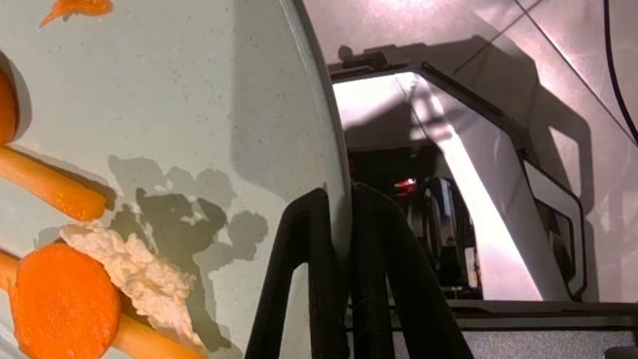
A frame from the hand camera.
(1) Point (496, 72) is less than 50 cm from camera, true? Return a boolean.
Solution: false
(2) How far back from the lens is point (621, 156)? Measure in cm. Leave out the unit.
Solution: 96.7
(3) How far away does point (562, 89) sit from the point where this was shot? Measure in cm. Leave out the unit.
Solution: 95.6
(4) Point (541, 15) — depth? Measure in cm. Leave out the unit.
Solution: 92.3
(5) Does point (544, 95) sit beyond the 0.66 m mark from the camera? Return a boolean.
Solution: true
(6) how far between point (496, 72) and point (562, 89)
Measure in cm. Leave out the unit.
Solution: 9.9
